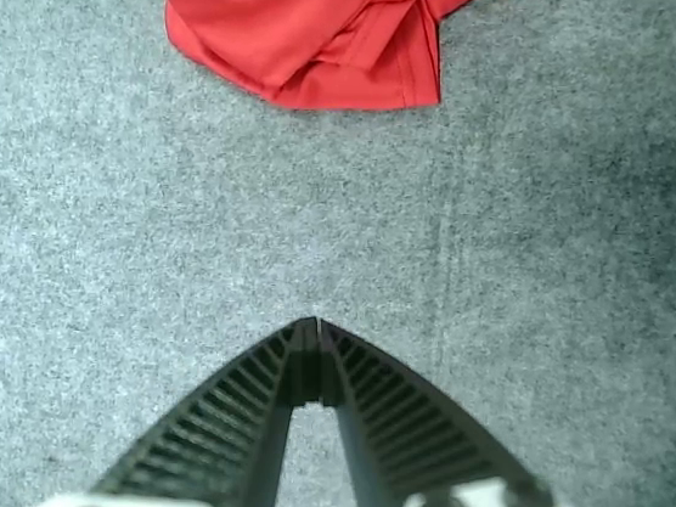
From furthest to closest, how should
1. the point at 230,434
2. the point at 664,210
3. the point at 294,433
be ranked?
the point at 294,433 → the point at 664,210 → the point at 230,434

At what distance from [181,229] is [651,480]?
26.7 cm

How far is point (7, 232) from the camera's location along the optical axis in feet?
1.16

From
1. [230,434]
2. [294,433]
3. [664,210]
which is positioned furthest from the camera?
[294,433]

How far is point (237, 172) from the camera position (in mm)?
309

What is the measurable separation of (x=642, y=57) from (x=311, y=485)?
26.6 centimetres

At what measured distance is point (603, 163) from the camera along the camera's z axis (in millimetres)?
255

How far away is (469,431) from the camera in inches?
3.61

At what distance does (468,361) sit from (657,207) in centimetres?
11.2

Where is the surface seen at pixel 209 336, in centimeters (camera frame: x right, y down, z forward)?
(-7.2, 4.6, 31.0)

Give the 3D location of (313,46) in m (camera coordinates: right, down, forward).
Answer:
(-0.012, -0.100, 0.264)

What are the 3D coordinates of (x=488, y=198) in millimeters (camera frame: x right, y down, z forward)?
(74, -27, 269)

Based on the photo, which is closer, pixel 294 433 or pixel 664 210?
pixel 664 210

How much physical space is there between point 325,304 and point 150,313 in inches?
4.20

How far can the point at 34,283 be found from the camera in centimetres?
34.7

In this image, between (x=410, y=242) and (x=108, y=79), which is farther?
(x=108, y=79)

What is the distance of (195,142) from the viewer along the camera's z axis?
1.041ft

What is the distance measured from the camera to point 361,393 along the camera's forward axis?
0.11 m

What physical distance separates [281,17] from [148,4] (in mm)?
118

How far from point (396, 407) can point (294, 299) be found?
19.9 cm

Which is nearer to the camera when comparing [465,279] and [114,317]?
[465,279]

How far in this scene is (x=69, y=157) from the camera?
1.125 feet

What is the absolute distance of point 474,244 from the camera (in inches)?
10.63
